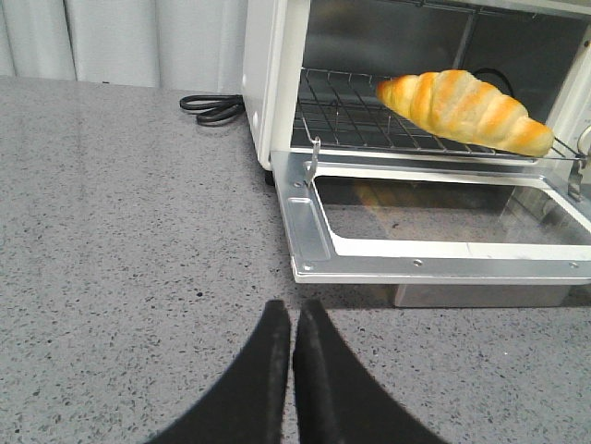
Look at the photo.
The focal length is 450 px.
At its longest, the bread measures roughly 13.9 cm.
The real width of the bread is roughly 5.3 cm.
The actual distance between the oven at (452,222) and the bread at (460,108) is close to 10.5 cm.
